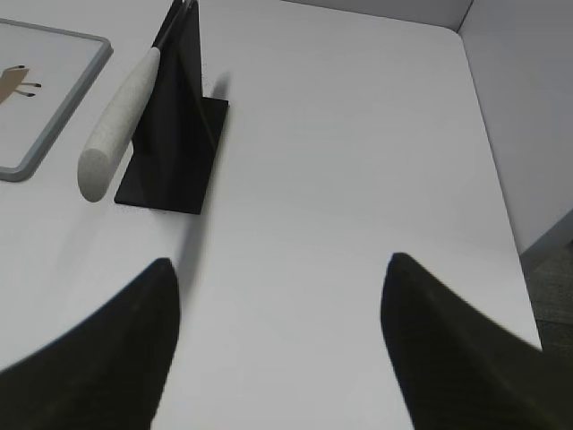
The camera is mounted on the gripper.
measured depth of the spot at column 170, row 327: 106mm
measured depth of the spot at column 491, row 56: 540mm
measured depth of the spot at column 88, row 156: 242mm
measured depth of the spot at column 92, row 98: 479mm
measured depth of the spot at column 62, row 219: 388mm
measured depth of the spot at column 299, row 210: 421mm
